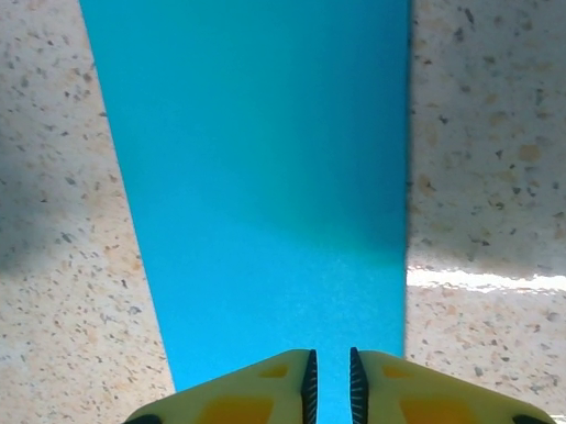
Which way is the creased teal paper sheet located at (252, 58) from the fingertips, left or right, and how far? Left by 2.1 centimeters
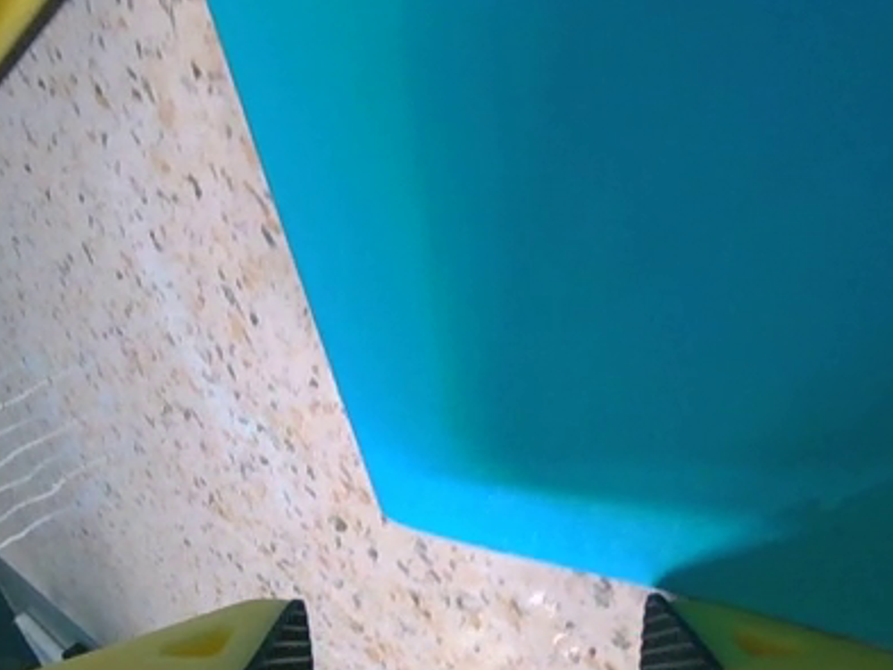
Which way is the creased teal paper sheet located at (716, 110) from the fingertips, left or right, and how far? Right by 1.7 centimeters
